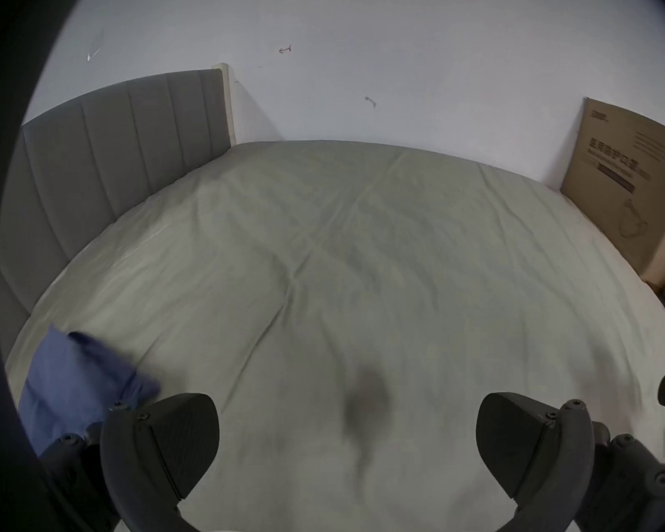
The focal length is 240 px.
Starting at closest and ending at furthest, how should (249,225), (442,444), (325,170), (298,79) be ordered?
(442,444) → (249,225) → (325,170) → (298,79)

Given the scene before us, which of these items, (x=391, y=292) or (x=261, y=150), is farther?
(x=261, y=150)

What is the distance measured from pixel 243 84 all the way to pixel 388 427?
115.2 centimetres

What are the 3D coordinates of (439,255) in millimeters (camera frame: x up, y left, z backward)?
(16, -143, -293)

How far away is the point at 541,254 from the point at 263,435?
1.550ft

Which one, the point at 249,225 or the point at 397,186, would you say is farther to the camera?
the point at 397,186

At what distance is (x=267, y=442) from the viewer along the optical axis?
134mm

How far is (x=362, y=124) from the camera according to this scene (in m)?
0.812

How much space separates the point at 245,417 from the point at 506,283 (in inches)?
12.79

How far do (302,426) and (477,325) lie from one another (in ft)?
0.629

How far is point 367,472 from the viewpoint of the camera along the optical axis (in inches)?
4.61

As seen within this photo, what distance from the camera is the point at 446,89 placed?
0.642m

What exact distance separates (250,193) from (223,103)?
26.42 inches

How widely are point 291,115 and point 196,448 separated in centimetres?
103.6

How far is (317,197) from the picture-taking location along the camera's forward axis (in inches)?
16.58

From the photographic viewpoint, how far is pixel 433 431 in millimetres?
135

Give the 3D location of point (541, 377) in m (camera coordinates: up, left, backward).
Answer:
(-0.108, -0.206, -0.152)

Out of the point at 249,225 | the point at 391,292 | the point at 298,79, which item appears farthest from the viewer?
the point at 298,79

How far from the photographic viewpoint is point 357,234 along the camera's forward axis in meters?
0.327

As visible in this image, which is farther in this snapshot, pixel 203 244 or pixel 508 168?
pixel 508 168

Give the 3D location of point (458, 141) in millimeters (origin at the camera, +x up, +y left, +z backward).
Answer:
(499, -486, -758)

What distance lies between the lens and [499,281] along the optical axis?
25.4cm

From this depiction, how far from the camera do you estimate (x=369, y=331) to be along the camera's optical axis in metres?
0.208
